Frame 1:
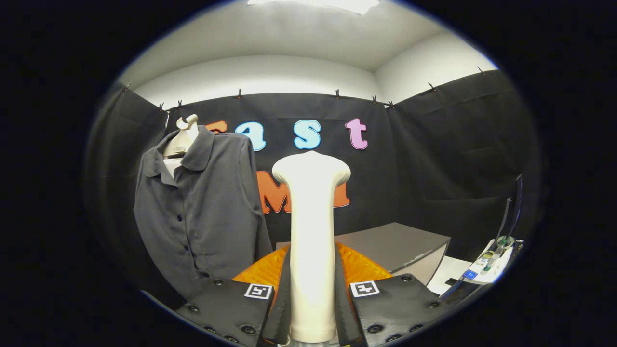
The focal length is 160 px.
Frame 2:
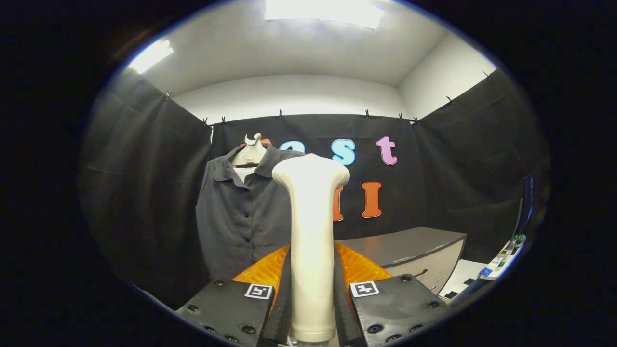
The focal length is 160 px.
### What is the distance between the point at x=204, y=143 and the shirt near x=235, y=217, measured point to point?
118.9 cm

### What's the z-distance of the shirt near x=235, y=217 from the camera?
48.2 cm

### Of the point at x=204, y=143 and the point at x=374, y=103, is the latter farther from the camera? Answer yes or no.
yes

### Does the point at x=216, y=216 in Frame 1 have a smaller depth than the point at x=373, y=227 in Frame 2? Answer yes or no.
yes

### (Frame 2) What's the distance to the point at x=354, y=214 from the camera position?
118.1 cm

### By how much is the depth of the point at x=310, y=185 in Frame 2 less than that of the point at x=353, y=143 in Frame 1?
102.2 cm

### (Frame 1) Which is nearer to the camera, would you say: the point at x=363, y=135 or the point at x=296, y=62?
the point at x=363, y=135

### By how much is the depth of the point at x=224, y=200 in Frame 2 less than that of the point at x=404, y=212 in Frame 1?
68.1 cm

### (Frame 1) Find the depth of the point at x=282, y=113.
108.0 cm

